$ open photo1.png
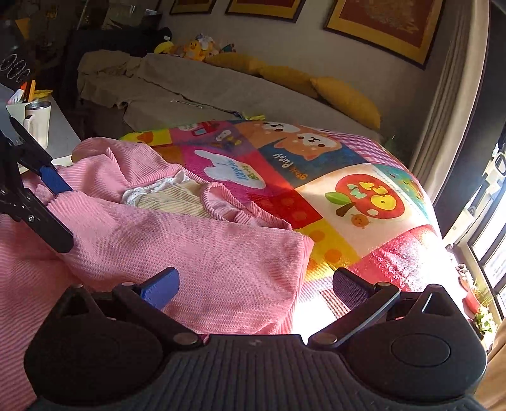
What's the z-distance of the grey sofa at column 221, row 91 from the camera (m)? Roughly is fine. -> 1.39 meters
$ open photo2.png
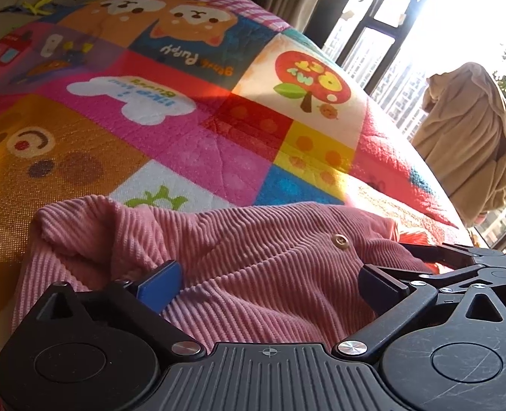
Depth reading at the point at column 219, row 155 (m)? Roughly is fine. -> 0.29 meters
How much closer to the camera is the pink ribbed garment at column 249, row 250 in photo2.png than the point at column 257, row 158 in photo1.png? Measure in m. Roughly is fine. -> 0.40 meters
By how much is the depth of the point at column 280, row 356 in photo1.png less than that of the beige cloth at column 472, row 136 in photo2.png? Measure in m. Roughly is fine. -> 0.69 meters
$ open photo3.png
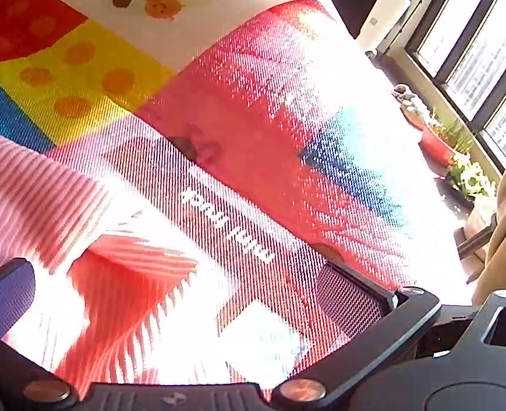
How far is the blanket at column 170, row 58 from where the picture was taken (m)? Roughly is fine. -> 0.28 meters
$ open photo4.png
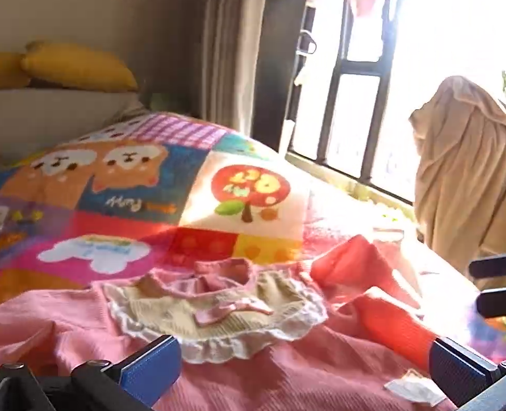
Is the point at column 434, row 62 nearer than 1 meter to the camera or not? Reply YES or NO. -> NO
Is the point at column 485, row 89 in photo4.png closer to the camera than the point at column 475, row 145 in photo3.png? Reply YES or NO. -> YES
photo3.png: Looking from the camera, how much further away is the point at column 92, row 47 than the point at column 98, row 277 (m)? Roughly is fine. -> 0.12 meters
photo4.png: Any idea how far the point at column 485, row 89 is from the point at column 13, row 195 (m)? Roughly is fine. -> 1.23 meters
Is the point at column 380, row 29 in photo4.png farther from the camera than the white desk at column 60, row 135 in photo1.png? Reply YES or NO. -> YES
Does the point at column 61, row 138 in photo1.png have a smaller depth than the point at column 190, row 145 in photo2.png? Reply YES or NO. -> NO
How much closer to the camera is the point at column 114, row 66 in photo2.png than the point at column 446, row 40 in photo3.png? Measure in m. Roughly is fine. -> 2.61 meters
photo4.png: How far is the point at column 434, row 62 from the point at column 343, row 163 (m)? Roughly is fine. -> 1.25 meters
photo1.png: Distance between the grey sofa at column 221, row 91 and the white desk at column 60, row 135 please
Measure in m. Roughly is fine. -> 1.09 meters
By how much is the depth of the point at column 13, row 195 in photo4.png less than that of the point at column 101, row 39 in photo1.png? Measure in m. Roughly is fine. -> 0.83 meters
